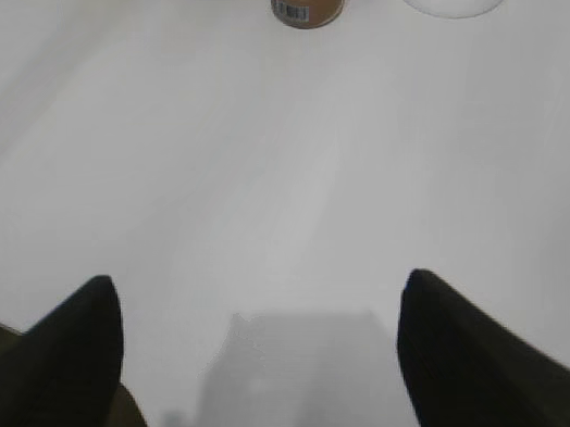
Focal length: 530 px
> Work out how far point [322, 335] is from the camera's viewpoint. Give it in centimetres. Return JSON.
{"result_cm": 26.7}
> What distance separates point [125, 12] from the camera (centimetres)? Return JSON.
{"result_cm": 40.3}
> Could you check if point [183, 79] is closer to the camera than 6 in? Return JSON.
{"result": false}
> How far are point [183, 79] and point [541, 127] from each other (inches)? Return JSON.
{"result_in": 9.1}
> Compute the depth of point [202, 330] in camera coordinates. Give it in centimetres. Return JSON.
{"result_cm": 26.9}
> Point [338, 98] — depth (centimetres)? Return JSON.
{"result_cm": 35.1}
